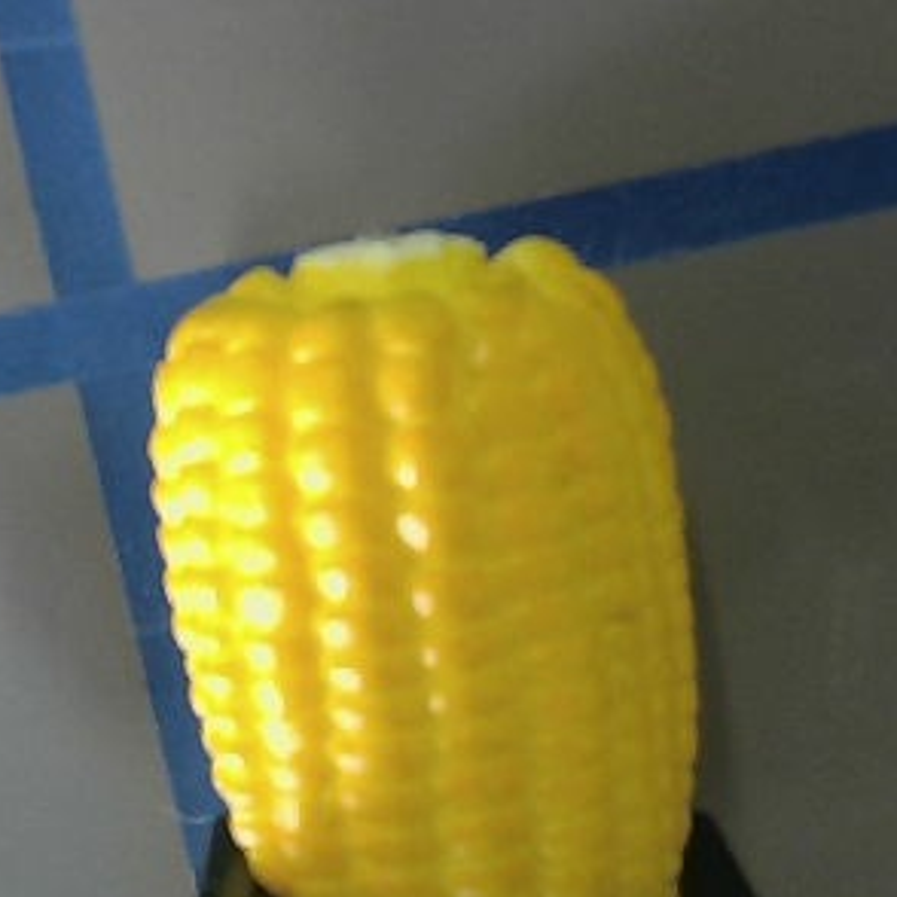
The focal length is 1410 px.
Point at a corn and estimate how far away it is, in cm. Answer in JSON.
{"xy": [419, 507], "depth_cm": 12.4}
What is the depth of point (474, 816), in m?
0.129
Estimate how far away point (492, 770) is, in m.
0.129
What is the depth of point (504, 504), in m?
0.125
